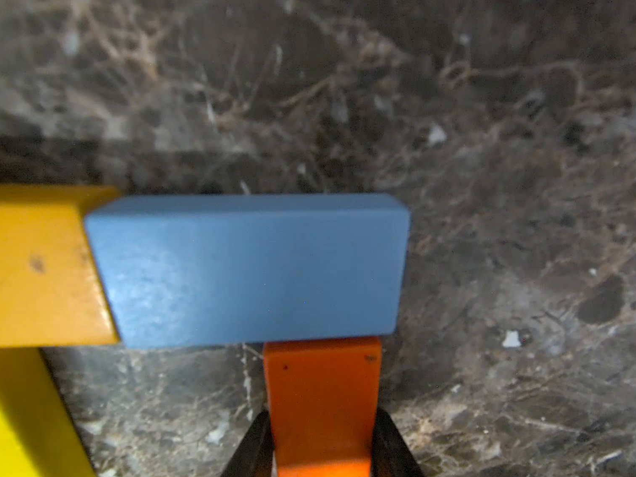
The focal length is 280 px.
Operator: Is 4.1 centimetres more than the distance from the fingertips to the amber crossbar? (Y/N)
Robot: N
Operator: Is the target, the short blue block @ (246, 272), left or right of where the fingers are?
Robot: The answer is left.
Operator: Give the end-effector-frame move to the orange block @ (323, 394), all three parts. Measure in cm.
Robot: Approximately 0.1 centimetres to the right, 2.2 centimetres up and 0.9 centimetres back.
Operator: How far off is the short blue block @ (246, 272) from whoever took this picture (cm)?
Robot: It's about 5.8 centimetres away.
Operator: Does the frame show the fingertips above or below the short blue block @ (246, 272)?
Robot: The fingertips appear below the short blue block @ (246, 272) in the frame.
